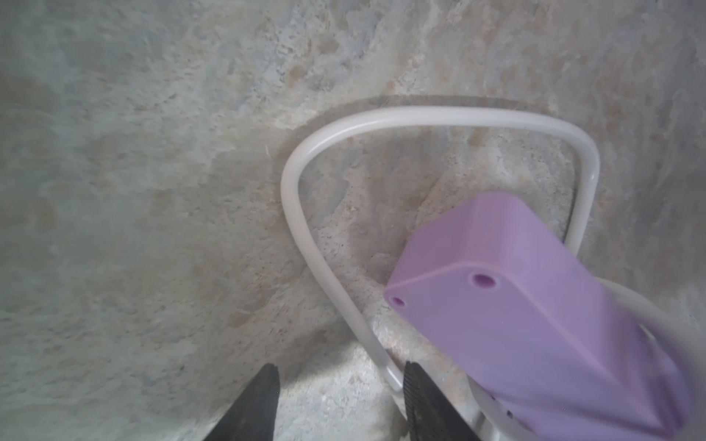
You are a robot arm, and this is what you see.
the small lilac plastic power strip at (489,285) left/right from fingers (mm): right 38
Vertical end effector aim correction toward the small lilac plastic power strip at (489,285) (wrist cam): up
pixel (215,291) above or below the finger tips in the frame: above
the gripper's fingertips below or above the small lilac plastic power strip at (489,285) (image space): below
